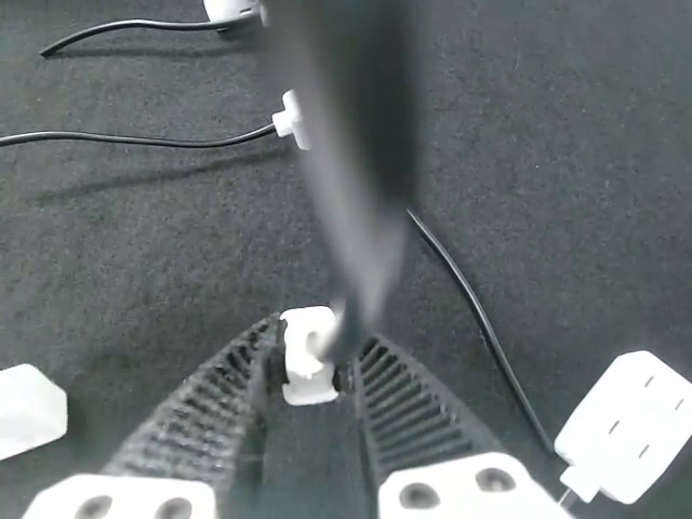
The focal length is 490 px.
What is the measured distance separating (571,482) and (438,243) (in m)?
0.10

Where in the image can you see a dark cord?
[346, 163]

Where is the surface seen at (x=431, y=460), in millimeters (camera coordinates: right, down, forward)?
(16, 36, 87)

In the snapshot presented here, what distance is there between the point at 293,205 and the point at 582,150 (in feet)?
0.46

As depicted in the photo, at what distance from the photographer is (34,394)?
187 millimetres

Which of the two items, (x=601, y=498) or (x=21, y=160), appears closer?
(x=601, y=498)

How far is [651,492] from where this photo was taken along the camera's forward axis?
7.12 inches

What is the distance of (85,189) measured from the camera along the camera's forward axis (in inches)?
9.50

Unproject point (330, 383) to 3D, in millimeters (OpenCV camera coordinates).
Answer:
(-2, 33, 125)

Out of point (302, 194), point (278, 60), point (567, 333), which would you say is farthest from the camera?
point (278, 60)

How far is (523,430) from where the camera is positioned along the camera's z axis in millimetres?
192

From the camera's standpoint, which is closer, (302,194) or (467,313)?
(467,313)

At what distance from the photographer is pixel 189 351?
21.0 centimetres

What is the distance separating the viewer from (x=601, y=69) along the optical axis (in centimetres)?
25.4

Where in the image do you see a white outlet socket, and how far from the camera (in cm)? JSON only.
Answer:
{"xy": [634, 422], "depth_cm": 17.1}

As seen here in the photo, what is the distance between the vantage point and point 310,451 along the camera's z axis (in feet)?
0.63

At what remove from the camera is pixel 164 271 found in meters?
0.22

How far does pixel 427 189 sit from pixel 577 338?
0.300 feet

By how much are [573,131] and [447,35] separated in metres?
0.09
